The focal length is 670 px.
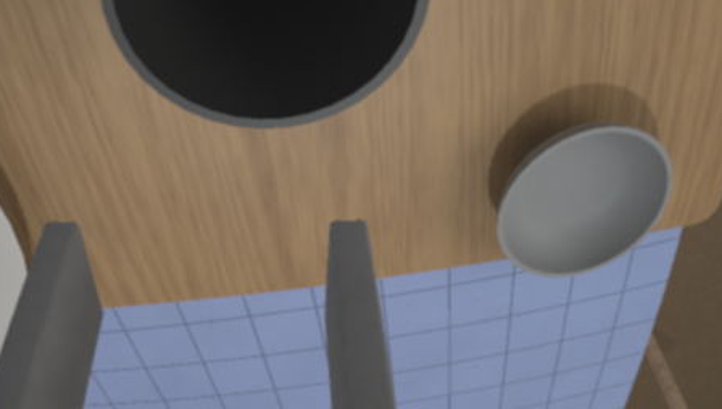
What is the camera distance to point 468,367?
17.37 inches

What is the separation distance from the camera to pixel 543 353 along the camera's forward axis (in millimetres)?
443

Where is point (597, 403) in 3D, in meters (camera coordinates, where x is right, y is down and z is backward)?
(0.192, 0.160, -0.501)

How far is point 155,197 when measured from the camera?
31.7 cm

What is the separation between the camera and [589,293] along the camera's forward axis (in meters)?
0.408

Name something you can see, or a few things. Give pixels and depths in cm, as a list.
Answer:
- bowl (584, 198): 34.6 cm

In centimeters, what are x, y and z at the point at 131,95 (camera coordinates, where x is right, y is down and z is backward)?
(-10.1, -4.8, -27.9)

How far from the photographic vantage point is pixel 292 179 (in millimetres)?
320

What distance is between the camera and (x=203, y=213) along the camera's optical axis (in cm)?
32.7

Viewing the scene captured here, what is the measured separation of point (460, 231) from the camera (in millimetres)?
355

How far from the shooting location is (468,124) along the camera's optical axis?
1.021ft
